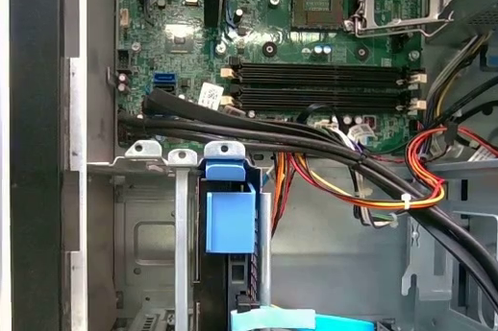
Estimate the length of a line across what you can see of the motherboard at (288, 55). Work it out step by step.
Real span: about 23.9 cm
Opposite edges: (117, 51), (419, 59)
Apparent span = sqrt((419 - 117)^2 + (59 - 51)^2) = 302 px
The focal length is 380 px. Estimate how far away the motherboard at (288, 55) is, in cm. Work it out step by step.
Depth = focal length * real span / apparent span = 380 * 23.9 / 302 = 30.1 cm
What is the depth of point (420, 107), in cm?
29.0
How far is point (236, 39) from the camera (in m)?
0.300
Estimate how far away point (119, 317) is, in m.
0.308
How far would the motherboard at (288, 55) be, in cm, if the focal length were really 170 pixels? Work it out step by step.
Depth = focal length * real span / apparent span = 170 * 23.9 / 302 = 13.5 cm
